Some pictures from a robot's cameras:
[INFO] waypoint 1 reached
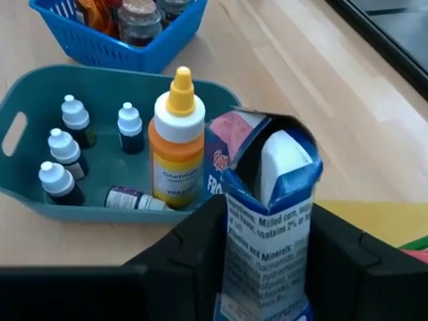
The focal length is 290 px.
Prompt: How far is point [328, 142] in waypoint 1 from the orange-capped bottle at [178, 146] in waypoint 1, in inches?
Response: About 8 inches.

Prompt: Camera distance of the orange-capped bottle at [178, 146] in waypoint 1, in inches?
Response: About 6 inches.

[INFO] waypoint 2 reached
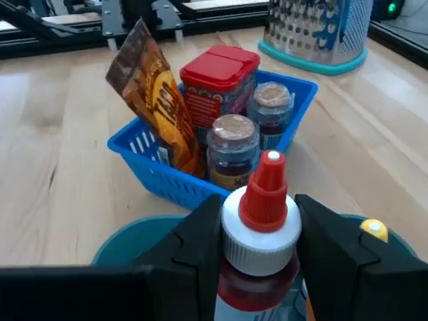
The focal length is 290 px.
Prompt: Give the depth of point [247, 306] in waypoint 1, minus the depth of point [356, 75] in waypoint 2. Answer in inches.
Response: -12 inches.

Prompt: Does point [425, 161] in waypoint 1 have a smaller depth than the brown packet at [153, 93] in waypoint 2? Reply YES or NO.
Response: NO.

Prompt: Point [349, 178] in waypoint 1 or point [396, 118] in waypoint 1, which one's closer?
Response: Point [349, 178] in waypoint 1.

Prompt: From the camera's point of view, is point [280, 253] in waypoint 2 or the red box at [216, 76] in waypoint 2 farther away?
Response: The red box at [216, 76] in waypoint 2.

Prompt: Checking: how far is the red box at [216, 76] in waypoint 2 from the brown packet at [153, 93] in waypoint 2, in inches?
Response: About 2 inches.

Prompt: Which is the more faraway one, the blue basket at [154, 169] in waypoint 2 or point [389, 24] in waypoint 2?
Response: Point [389, 24] in waypoint 2.

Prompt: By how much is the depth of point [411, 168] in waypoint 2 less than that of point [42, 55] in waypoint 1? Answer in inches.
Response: 2 inches.

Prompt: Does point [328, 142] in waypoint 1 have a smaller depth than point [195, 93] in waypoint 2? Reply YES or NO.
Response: NO.

